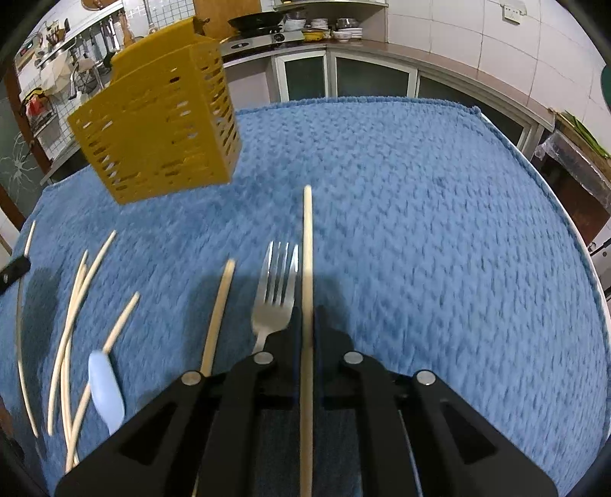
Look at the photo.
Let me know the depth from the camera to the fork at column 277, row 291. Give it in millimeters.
The estimated depth of the fork at column 277, row 291 from the camera is 138mm.
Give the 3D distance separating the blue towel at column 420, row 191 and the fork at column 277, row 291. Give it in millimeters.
Going straight from the blue towel at column 420, row 191 to the fork at column 277, row 291 covers 142mm.
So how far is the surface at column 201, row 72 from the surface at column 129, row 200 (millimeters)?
As the crow flies, the surface at column 201, row 72 to the surface at column 129, row 200 is 162mm.
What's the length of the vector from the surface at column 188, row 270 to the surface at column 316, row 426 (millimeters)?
The vector from the surface at column 188, row 270 to the surface at column 316, row 426 has a length of 128mm.
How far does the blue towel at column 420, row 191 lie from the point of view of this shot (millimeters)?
The blue towel at column 420, row 191 has a depth from the camera of 178mm.
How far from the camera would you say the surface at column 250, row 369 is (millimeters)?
By my estimate, the surface at column 250, row 369 is 73mm from the camera.
